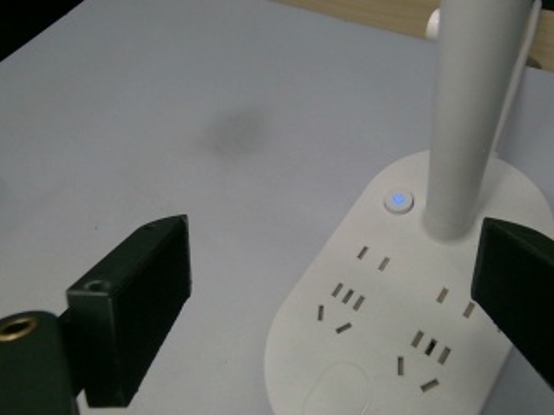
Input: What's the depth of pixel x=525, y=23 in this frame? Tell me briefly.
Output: Estimated at 9.4 cm.
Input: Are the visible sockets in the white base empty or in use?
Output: Empty
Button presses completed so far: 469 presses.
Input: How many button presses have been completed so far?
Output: 469 presses
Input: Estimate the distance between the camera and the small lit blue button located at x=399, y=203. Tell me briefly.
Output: Approximately 20.2 cm.
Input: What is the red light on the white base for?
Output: The light is blue, not red; its purpose isn't shown.
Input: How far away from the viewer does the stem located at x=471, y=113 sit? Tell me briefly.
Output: The stem located at x=471, y=113 sits about 11.5 cm away.
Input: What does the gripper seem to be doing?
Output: Reaching towards the white base with sockets, perhaps to press its button
